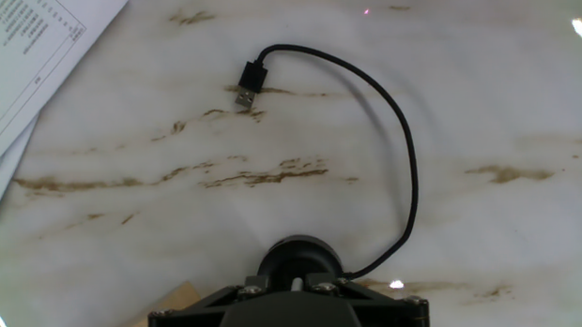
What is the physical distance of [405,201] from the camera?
0.954 ft

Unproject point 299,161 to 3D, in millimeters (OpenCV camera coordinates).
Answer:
(6, -1, 296)

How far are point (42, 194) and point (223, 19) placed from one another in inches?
7.22

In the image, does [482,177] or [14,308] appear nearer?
[482,177]

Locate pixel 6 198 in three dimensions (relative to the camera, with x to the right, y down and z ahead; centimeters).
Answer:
(-21.1, 2.6, 31.5)

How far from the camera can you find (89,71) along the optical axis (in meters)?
0.306

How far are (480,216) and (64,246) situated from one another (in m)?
0.296

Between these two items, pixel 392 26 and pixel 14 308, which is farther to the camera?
pixel 14 308

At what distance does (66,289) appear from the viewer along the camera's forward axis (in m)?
0.313

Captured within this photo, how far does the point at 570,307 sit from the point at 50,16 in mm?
414

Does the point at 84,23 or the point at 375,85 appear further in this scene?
the point at 84,23

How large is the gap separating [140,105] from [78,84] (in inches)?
1.88

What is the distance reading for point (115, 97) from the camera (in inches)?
12.01

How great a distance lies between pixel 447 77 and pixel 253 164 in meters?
0.144

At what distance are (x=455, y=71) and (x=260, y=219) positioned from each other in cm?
16.6

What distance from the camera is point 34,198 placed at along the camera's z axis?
1.026ft

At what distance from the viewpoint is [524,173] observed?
0.283 metres

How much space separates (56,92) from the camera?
0.308m

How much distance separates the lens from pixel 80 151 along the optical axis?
309 millimetres

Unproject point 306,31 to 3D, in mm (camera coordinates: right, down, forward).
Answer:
(11, -90, 291)

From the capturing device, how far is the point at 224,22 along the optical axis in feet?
0.971
